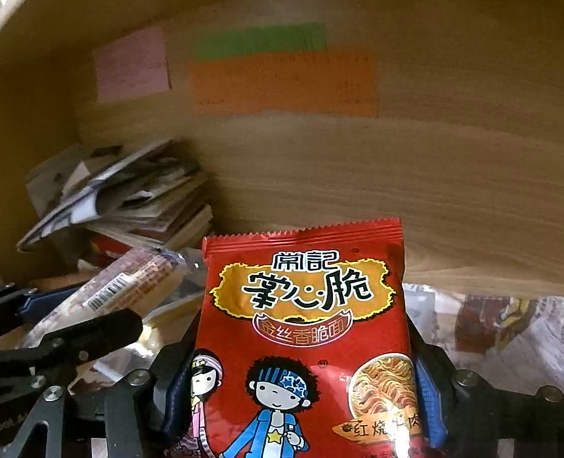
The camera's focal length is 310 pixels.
Prompt: Report the point-to-point distance between point [227, 411] and the red noodle packet at [304, 360]. Measure in inches. Round it.
Response: 1 in

Prompt: how far away is point [211, 189] from the camera in this shot
Measure in inches. Round it.
Response: 15 in

Prompt: Please tell me the depth of point [203, 210] as seen from the camera. Measure in inches. Round it.
Response: 14 in

Prompt: I need to know if point [227, 411] is closer than 2 in to the camera. Return a boolean.
Response: false

Prompt: How far is point [211, 189] to point [539, 87]? Measure in inches. Round it.
Response: 15 in

Prompt: Of point [91, 202] and the red noodle packet at [304, 360], which one is farther from the camera?
Response: point [91, 202]

Prompt: Estimate the camera's range to point [285, 309]. Measure in inches. Round it.
Response: 4 in

Prompt: For this photo, is point [423, 202] or point [539, 87] closer to the camera?
Response: point [539, 87]

